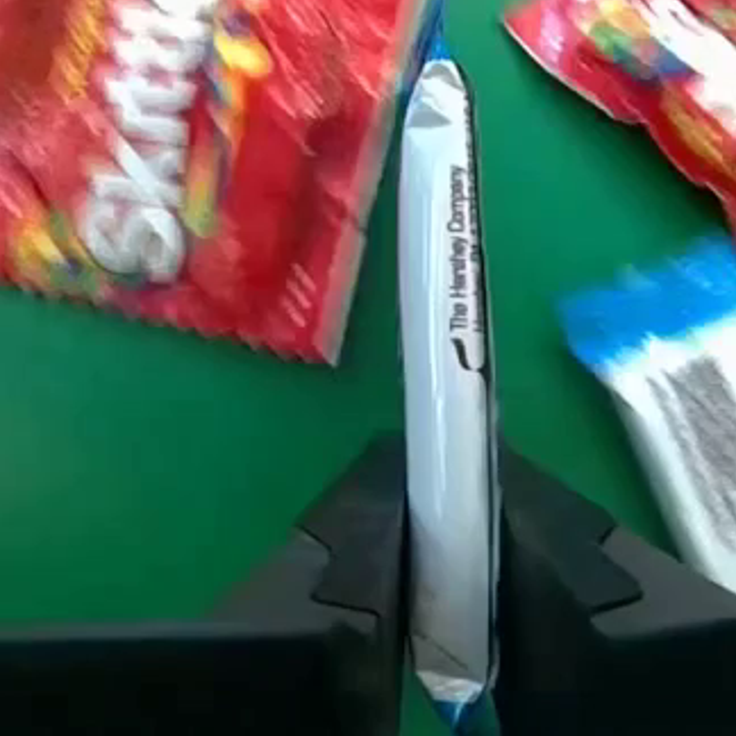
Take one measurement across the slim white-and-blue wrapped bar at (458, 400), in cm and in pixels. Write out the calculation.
True size ≈ 1.0 cm
Edge pixels: (404, 402), (492, 399)
Apparent size = √((492 − 404)² + (402 − 399)²) = 88 px
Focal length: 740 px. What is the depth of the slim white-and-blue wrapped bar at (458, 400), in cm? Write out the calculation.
Depth = focal length × true size ÷ apparent size = 740 × 1.0 ÷ 88 = 8.4 cm
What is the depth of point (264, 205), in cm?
11.0
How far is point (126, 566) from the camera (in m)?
0.103
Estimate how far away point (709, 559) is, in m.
0.106
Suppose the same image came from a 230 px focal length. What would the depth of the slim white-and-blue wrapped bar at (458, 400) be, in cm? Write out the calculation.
Depth = focal length × true size ÷ apparent size = 230 × 1.0 ÷ 88 = 2.6 cm
